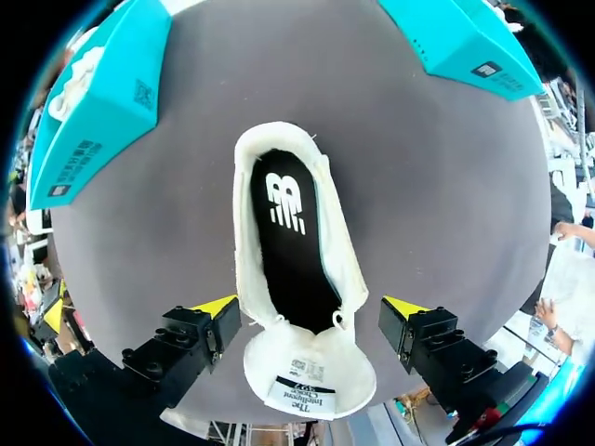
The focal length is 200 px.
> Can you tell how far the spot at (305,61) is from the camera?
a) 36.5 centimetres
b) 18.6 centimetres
b)
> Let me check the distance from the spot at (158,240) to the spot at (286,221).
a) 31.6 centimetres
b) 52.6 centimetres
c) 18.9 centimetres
c)
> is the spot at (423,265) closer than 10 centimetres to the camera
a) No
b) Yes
a)
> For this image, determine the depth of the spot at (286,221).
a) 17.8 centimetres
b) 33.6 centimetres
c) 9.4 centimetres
a)
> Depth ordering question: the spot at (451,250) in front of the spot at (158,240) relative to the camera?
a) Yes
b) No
b)
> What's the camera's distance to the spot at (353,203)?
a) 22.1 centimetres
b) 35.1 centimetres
a)
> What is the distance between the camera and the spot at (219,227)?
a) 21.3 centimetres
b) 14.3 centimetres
a)
